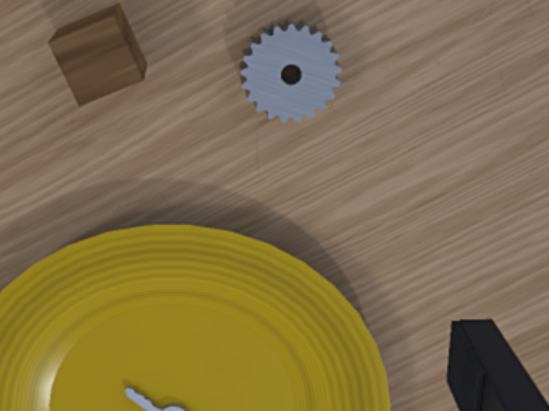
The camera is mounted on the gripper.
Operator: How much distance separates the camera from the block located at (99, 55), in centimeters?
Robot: 36.4 cm.
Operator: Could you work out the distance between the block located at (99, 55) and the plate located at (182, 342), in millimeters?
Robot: My estimate is 158 mm.
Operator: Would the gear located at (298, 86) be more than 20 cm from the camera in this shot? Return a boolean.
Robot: True
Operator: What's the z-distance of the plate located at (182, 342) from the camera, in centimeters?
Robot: Approximately 44.9 cm.
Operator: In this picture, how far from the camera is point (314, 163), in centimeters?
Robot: It's roughly 42.3 cm from the lens.
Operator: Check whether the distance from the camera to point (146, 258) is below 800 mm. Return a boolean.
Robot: True
